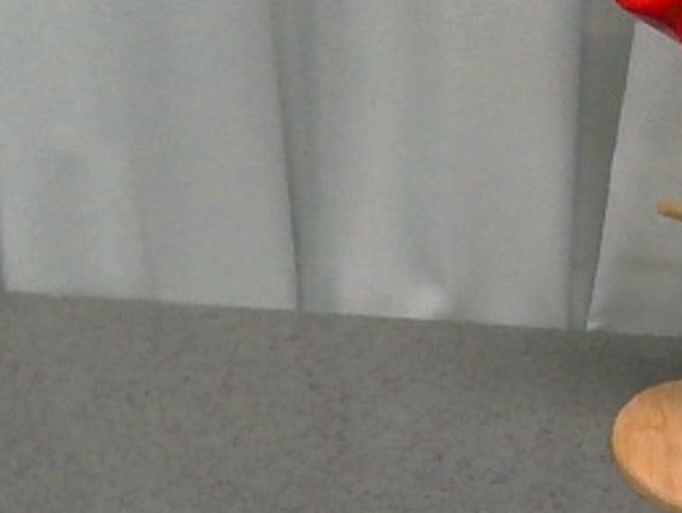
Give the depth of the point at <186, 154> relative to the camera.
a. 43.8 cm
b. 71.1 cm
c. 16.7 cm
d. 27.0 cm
b.
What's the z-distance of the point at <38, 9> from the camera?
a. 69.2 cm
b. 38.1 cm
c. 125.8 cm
a.
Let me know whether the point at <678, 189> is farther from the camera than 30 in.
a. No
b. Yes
a.
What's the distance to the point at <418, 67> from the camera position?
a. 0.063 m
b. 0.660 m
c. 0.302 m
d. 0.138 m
b.
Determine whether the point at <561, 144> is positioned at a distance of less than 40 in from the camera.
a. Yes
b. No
a.
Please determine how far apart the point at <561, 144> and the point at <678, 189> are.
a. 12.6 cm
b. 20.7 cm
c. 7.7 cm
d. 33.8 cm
c.
